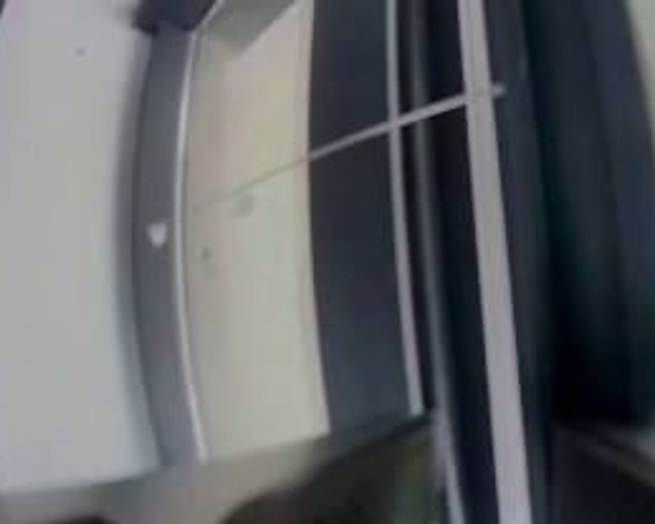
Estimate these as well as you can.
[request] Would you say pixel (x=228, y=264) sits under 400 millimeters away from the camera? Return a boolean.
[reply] False
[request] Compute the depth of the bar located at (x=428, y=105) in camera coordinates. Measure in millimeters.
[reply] 136
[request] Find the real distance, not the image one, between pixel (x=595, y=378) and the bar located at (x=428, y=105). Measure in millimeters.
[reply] 114
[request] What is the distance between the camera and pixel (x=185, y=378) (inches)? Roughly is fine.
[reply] 28
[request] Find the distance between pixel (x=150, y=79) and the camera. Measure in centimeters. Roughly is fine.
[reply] 71
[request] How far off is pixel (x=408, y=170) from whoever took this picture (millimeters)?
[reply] 140
